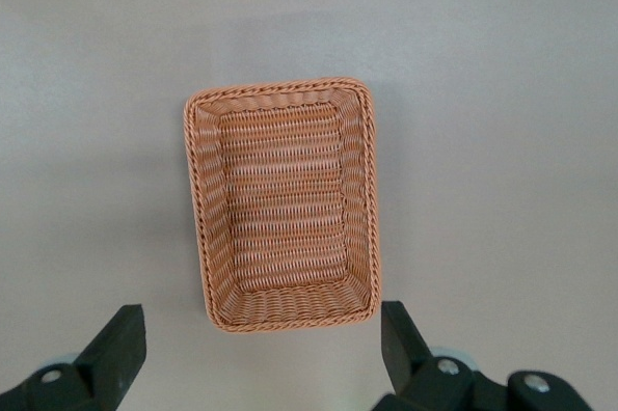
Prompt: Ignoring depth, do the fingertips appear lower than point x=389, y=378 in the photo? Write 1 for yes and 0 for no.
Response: 0.

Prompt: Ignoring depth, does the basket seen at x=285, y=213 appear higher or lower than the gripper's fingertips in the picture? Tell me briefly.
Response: In the picture, the basket seen at x=285, y=213 appears higher than the gripper's fingertips.

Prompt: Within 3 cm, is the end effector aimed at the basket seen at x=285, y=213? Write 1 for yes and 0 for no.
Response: 0

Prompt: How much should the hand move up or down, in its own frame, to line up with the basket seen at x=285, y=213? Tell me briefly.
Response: The gripper should go 6.4 cm down.

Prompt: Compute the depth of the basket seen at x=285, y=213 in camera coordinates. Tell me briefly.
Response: Estimated at 59.7 cm.

